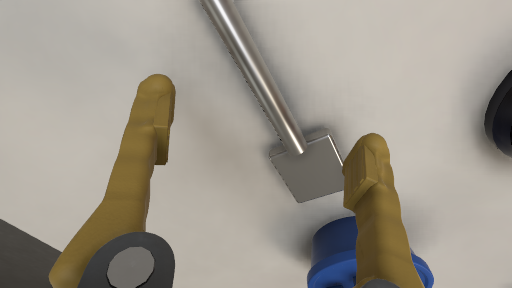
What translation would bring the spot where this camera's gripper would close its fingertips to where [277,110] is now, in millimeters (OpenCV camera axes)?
(8, -11, 19)

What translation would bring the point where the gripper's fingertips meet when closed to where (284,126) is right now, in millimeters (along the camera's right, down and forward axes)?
(13, -1, 25)

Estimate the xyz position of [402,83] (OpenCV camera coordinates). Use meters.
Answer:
(0.098, -0.040, 0.159)

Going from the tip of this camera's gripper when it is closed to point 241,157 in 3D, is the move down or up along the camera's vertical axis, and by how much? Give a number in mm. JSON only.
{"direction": "down", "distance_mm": 22}

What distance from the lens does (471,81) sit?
15.6 cm

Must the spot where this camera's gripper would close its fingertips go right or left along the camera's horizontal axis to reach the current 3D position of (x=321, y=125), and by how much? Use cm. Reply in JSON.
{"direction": "right", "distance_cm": 4.4}

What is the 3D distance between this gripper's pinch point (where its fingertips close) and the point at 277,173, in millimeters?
89

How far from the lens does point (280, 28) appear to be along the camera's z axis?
144mm

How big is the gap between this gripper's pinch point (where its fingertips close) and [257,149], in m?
0.067

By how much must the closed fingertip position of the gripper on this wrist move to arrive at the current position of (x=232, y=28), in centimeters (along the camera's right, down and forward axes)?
(-1.9, -5.2, -0.6)

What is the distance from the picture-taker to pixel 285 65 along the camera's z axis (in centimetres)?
15.7

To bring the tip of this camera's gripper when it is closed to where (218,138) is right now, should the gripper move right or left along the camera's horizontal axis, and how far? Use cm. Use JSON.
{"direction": "left", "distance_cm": 3.7}

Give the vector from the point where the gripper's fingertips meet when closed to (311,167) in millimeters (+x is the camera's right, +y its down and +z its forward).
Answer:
(38, 29, 56)

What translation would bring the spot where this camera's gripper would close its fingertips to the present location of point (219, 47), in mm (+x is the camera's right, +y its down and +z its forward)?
(-29, -51, 17)

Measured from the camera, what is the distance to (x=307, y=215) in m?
0.248

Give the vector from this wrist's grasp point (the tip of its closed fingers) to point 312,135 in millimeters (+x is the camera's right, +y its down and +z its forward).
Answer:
(37, 4, 47)

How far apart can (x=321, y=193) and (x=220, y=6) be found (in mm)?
159

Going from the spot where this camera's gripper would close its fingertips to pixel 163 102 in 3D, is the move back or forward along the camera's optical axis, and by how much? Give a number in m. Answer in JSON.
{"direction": "back", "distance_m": 0.029}
